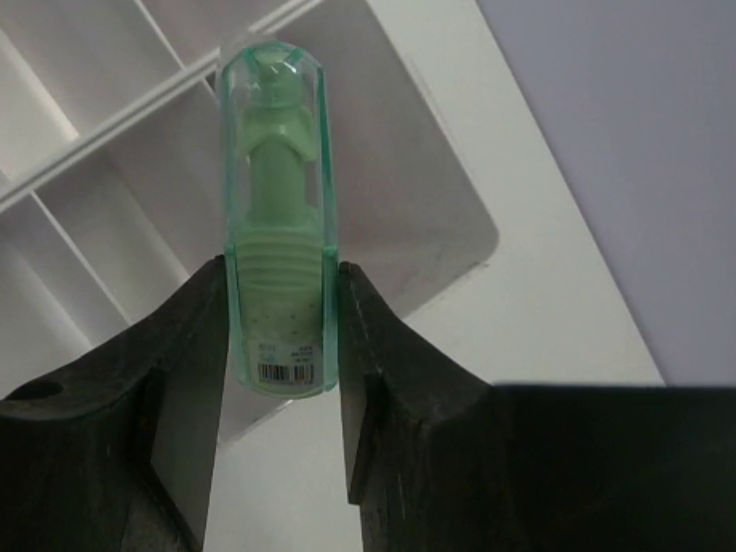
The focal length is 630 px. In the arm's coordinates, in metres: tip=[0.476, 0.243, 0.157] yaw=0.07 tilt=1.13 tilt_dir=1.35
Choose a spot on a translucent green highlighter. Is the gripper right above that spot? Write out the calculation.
Translucent green highlighter: at (280, 192)
Spot straight below the gripper: (282, 277)
Offset right in the image: about -0.013 m
Offset up in the image: about 0.016 m
Image right, in the arm's axes = (cos(yaw), sin(yaw)) = (cos(0.07), sin(0.07)) = (0.998, 0.070)
Image up, in the arm's axes = (-sin(yaw), cos(yaw)) = (-0.070, 0.998)
Move = offset right * image right + offset up * image up = -0.013 * (0.998, 0.070) + 0.016 * (-0.070, 0.998) = (-0.014, 0.015) m
New position = tip + move = (0.476, 0.243) + (-0.014, 0.015) = (0.462, 0.258) m
Distance to move = sqrt((-0.014)^2 + 0.015^2) = 0.021 m
Lined up (within 0.02 m)? 0.021 >= 0.02, so no
